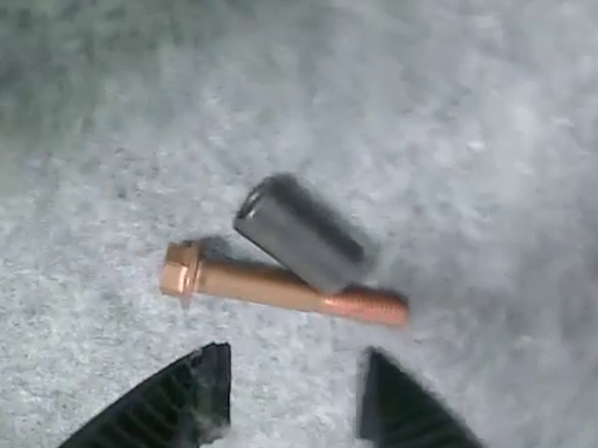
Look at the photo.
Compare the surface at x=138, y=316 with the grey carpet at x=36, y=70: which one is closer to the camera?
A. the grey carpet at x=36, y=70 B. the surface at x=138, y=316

A

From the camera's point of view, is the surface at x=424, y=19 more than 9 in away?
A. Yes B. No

B

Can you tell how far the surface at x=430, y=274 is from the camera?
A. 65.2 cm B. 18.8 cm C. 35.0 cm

B

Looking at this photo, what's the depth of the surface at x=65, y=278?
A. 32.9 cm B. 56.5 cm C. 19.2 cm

C

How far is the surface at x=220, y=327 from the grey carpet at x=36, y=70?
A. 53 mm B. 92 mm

B

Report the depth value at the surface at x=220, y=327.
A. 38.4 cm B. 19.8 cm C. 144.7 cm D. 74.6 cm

B

